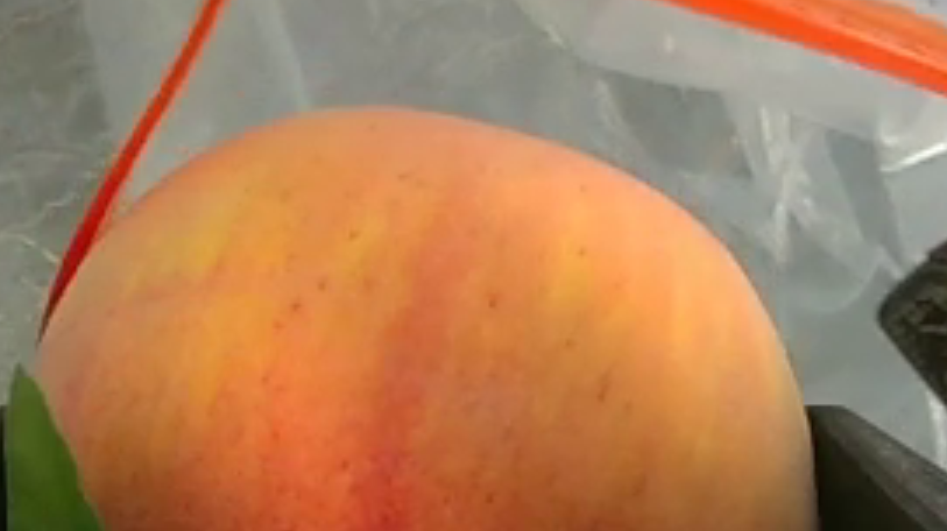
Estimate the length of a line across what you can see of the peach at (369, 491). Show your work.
True span ≈ 6.1 cm
Edges: (101, 521), (807, 443)
Span in pixels = √((807 - 101)² + (521 - 443)²) = 710 px
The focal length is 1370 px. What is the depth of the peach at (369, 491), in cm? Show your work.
Distance = focal length · true span / span in pixels = 1370 · 6.1 / 710 = 11.8 cm
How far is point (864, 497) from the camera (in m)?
0.124
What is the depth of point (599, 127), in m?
0.436
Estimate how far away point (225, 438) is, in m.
0.107
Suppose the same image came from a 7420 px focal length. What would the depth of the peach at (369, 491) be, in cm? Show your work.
Distance = focal length · true span / span in pixels = 7420 · 6.1 / 710 = 63.7 cm
